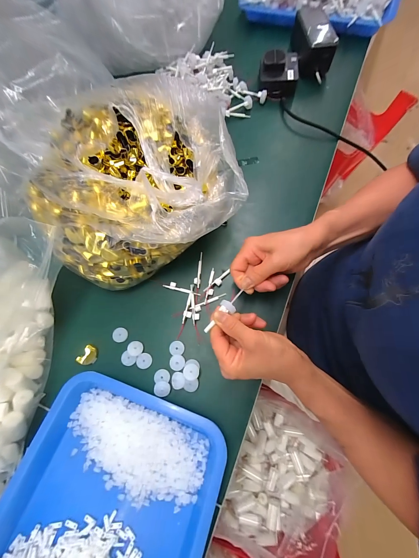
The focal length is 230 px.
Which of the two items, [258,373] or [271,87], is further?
[271,87]

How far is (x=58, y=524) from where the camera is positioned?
26.1 centimetres

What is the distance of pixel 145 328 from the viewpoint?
0.338m

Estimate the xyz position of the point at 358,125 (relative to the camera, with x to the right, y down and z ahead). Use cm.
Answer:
(54.3, -56.1, 83.4)

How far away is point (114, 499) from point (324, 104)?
2.344ft

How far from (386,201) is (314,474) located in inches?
23.76

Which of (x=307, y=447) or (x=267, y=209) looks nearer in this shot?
(x=267, y=209)

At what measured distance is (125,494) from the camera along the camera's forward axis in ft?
0.880

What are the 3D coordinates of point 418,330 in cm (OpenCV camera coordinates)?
(16.9, 4.1, 18.5)

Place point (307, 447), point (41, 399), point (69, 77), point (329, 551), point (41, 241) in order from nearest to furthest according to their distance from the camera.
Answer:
point (41, 241)
point (41, 399)
point (69, 77)
point (329, 551)
point (307, 447)

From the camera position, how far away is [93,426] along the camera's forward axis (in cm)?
28.8

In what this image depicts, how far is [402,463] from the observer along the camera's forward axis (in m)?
0.237

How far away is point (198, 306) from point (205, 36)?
59.1 centimetres

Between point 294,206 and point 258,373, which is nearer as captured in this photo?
point 258,373

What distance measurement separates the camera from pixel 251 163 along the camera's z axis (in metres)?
0.422

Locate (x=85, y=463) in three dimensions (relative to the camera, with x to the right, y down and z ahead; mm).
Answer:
(-153, 228, 283)

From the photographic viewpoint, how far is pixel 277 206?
39.5cm

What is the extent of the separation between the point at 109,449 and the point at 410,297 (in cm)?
35.8

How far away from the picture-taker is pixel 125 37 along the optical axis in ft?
1.400

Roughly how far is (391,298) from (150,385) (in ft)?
0.962

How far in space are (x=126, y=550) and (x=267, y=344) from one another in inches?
10.70

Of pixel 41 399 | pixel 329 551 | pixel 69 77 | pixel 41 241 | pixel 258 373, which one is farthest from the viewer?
pixel 329 551

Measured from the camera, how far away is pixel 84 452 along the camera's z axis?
287mm
